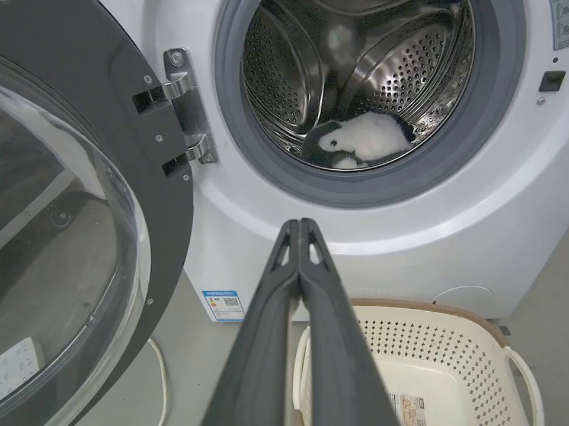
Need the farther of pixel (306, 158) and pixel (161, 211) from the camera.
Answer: pixel (306, 158)
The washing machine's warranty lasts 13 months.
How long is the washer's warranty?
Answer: 13 months
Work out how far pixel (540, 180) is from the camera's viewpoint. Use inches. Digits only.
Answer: 13.5
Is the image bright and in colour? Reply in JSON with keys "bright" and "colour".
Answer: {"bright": true, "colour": true}
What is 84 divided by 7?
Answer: 84 divided by 7 is 12.
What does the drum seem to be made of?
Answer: Shiny perforated metal
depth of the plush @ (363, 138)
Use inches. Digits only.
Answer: 21.2
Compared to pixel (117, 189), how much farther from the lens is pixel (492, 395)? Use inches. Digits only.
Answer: 5.3
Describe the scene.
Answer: A white front-loading washing machine stands with its round door swung open to the left, and a black and white fluffy item lies in its drum. A cream basket with small holes sits on the grey floor in front of it. A dark two-fingered gripper reaches in from the bottom of the view.
